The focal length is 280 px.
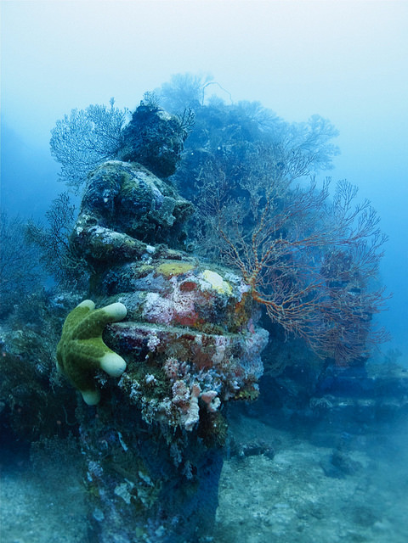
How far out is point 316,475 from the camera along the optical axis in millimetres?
6898

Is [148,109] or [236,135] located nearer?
[148,109]

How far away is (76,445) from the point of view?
4.04 meters

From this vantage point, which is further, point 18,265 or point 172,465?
point 18,265

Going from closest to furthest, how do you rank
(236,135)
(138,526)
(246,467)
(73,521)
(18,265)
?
(138,526) < (73,521) < (246,467) < (18,265) < (236,135)

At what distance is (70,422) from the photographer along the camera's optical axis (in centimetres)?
423

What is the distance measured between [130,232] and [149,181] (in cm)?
112

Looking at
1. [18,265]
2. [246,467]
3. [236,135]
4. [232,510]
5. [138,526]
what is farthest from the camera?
[236,135]

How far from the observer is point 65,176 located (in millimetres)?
8312

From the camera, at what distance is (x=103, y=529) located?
9.55 feet

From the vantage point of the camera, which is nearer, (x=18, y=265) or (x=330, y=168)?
(x=18, y=265)

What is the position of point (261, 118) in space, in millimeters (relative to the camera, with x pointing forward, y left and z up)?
(14492, -2989, 7994)

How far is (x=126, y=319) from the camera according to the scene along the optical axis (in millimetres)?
3307

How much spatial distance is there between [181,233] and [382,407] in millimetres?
10267

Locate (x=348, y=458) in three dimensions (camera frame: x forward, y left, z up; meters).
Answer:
(7.92, -4.13, -5.34)

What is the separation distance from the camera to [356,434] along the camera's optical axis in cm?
962

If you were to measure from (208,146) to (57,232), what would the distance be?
8.88 m

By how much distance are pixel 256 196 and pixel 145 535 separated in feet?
24.9

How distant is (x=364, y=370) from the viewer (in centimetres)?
1061

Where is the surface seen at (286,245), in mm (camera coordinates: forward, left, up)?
(6504, -1938, 606)

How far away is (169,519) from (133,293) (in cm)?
246

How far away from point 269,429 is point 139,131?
369 inches

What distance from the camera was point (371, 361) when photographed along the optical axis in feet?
69.7
